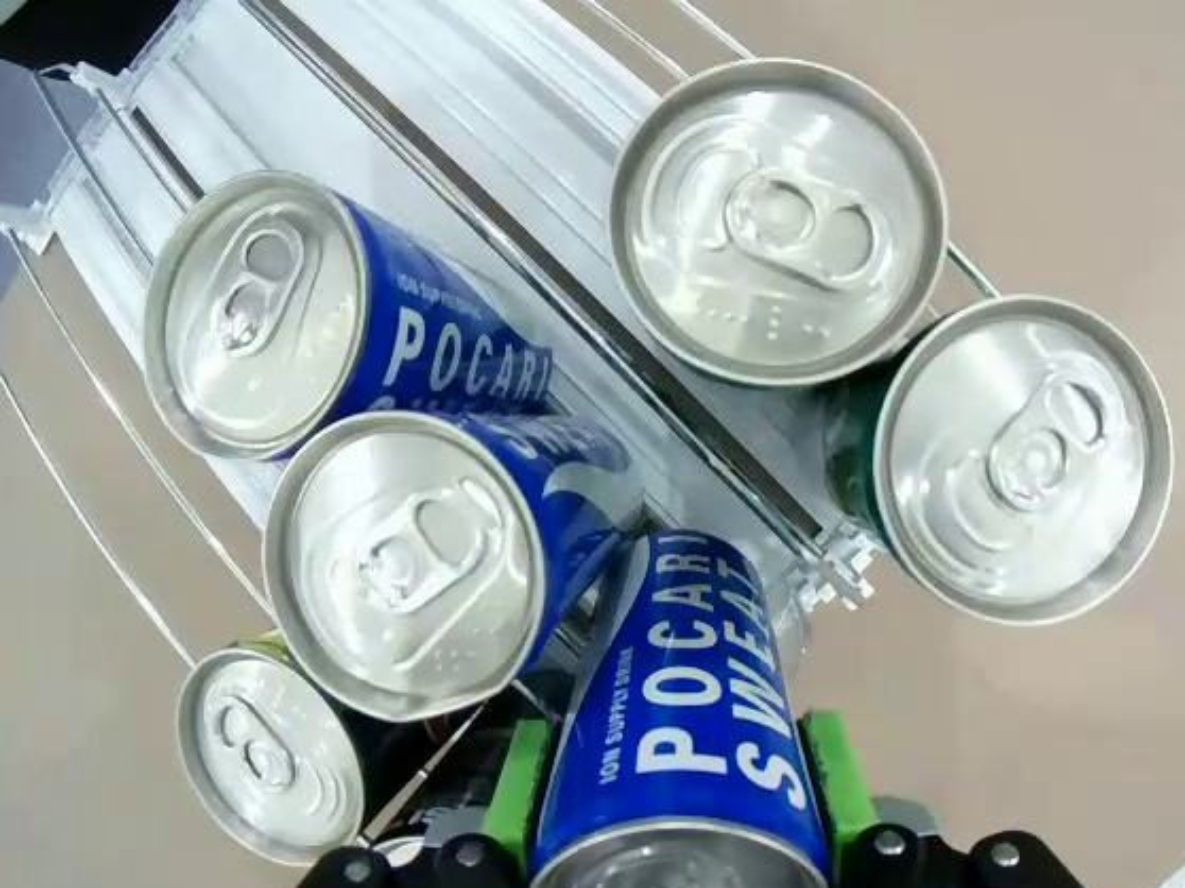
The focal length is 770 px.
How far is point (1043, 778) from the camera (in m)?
0.267
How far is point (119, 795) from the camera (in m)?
0.295
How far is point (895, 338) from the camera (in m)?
0.109
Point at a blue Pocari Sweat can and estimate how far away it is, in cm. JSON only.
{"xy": [682, 850], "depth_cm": 9.8}
